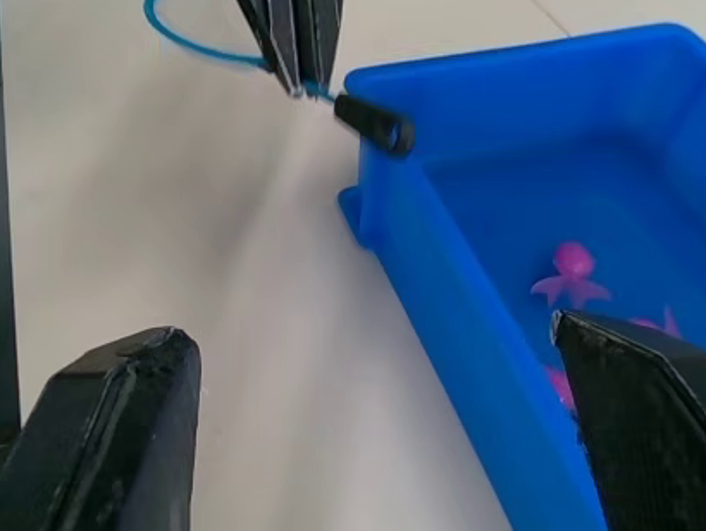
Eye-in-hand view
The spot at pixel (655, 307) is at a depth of 12.1 inches.
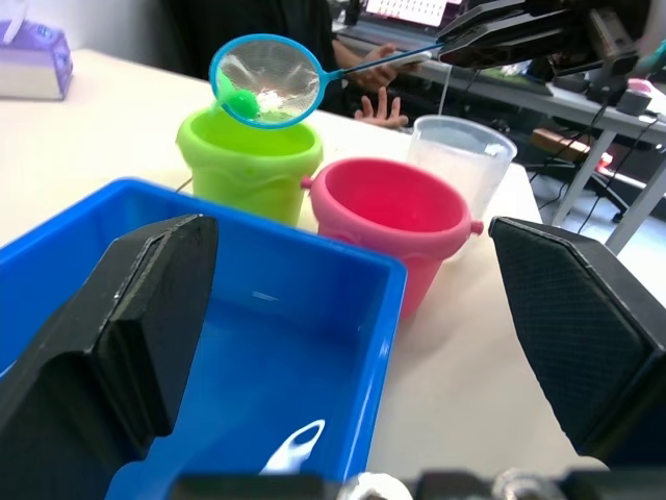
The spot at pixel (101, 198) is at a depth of 9.5 inches.
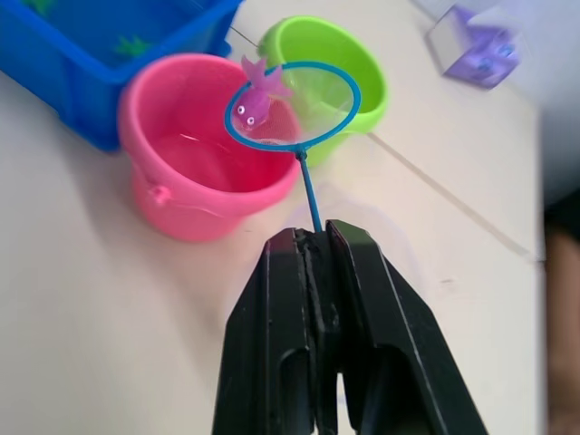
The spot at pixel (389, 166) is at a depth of 16.2 inches.
